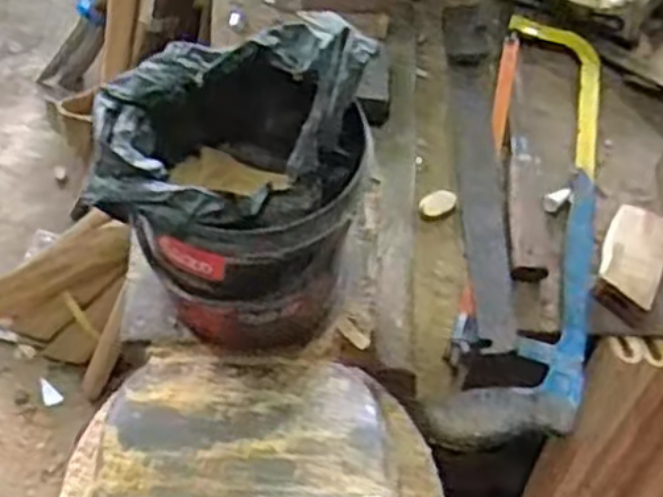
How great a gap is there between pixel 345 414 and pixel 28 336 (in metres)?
1.111

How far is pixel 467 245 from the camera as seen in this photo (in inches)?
30.07

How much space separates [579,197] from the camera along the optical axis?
2.619 feet

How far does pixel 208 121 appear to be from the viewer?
0.525 meters

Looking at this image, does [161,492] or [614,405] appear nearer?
[161,492]

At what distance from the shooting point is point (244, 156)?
532 mm

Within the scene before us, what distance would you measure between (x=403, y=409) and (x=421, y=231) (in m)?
0.164

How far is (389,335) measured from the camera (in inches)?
27.04

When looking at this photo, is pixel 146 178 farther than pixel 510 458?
No

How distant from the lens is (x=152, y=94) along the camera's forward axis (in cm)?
46.1

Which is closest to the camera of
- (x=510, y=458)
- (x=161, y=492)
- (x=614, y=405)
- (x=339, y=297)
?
(x=161, y=492)

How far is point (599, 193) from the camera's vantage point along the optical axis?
0.812m

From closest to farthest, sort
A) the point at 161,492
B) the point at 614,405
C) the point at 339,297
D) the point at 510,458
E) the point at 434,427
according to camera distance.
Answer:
the point at 161,492, the point at 339,297, the point at 434,427, the point at 614,405, the point at 510,458

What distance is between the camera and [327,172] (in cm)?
45.8

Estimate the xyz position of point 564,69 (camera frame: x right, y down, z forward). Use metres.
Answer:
(0.219, -0.169, 0.874)

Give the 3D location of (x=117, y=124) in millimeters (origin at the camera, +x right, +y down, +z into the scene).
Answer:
(-108, -63, 446)

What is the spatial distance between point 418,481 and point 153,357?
233mm

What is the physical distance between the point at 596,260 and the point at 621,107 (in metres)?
0.180

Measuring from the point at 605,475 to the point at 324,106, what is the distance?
613mm

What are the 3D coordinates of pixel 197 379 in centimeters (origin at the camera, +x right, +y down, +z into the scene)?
(-7.2, 7.0, 48.1)

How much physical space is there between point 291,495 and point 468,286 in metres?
0.360

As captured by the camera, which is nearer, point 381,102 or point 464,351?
point 464,351

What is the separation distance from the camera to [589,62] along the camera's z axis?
87.6cm
